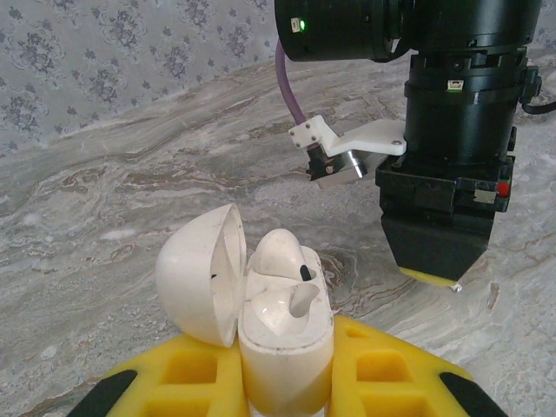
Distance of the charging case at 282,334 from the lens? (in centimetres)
6.6 centimetres
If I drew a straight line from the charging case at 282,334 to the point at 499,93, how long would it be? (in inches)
6.6 inches
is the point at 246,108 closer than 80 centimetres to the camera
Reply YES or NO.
YES
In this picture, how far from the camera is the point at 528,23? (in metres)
0.156 metres
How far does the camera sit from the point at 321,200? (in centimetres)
33.3 centimetres
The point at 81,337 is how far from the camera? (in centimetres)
25.2 centimetres
